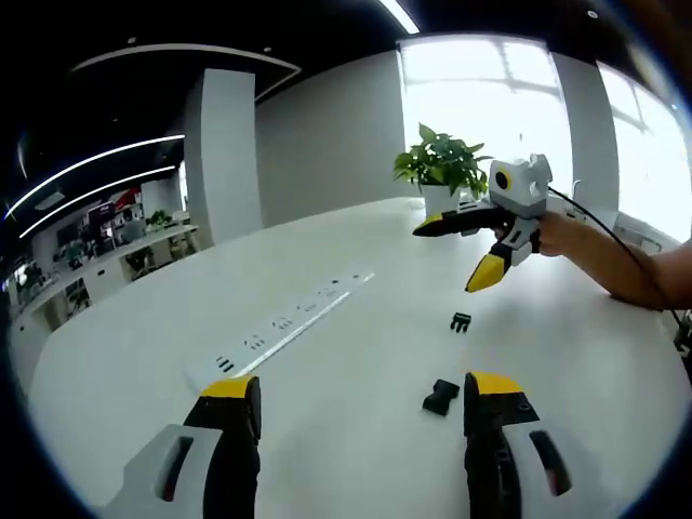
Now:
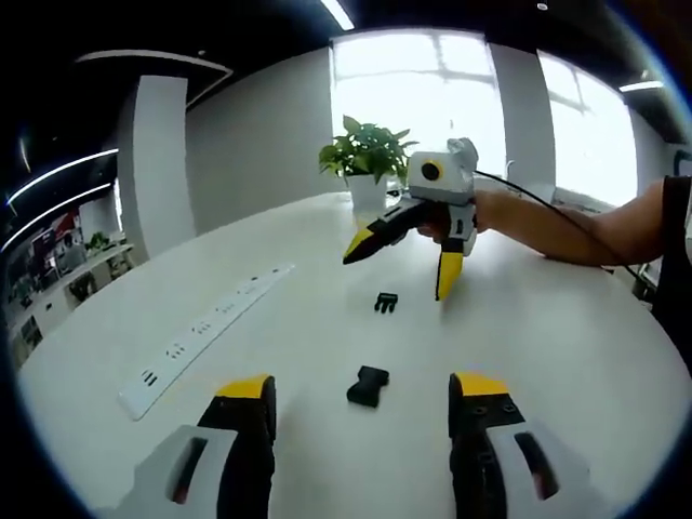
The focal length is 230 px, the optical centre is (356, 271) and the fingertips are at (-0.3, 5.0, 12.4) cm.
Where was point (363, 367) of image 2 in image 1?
[439, 380]
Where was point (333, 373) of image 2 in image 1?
[409, 383]
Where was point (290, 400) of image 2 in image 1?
[361, 404]
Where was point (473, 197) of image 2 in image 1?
[542, 215]
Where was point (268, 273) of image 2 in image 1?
[348, 277]
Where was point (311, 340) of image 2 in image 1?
[391, 350]
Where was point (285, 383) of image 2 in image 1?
[364, 387]
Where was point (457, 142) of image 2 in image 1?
[534, 157]
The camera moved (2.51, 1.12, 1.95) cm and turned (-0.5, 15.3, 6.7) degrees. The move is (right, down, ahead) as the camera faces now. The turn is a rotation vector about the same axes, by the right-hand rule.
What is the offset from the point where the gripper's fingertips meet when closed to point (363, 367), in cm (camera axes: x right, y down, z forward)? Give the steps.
In image 1: (439, 380)
Lens distortion: too large to triangulate
Estimated depth ≈ 14.9 cm
Right of the camera ≈ 0.5 cm
Down from the camera ≈ 6.6 cm
Offset = (right, down, depth) - fingertips = (0.5, 6.6, 14.9) - (-0.3, 5.0, 12.4) = (0.8, 1.6, 2.5) cm
Is that point where the fingertips would close? no
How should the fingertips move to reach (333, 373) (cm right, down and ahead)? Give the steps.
In image 1: (409, 383)
Lens distortion: too large to triangulate
Estimated depth ≈ 15.4 cm
Right of the camera ≈ -1.6 cm
Down from the camera ≈ 7.4 cm
Offset = (right, down, depth) - fingertips = (-1.6, 7.4, 15.4) - (-0.3, 5.0, 12.4) = (-1.3, 2.4, 3.0) cm
Is that point where the fingertips would close? no
